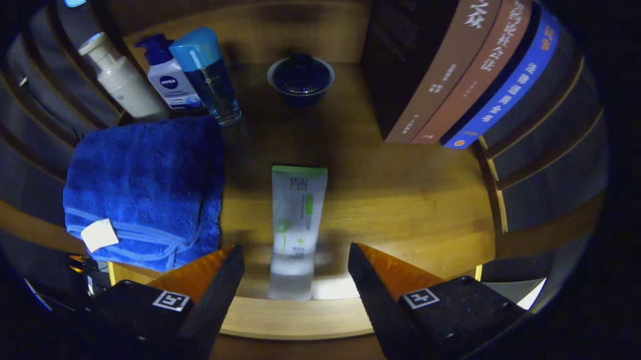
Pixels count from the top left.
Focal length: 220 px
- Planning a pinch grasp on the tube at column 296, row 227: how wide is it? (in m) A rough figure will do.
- roughly 0.04 metres
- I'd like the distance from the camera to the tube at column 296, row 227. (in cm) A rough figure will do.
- roughly 18 centimetres
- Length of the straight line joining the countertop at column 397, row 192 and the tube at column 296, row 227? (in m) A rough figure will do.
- roughly 0.11 metres
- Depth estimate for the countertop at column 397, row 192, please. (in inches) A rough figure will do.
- roughly 8 inches
